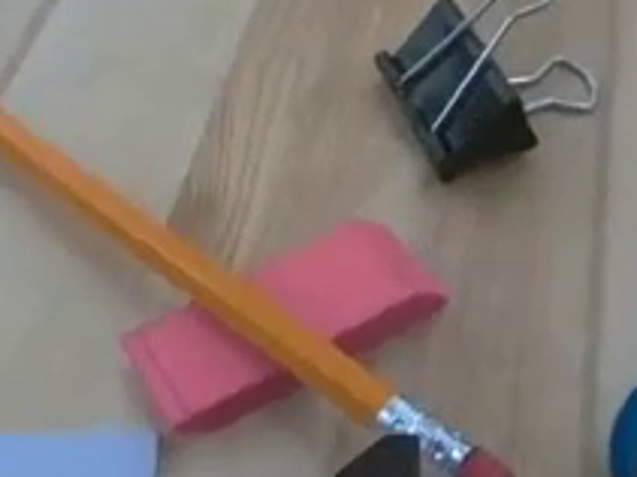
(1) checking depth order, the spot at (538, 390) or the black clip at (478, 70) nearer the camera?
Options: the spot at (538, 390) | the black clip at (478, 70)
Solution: the spot at (538, 390)
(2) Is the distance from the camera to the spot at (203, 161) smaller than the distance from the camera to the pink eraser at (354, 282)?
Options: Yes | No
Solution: No
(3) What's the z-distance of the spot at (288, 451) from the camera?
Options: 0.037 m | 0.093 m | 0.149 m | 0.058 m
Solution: 0.149 m
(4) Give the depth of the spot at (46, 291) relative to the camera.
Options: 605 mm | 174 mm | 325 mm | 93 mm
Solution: 174 mm
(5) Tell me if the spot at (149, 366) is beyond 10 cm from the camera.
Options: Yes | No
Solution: Yes
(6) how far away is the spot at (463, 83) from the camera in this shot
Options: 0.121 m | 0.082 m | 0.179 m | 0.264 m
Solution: 0.179 m
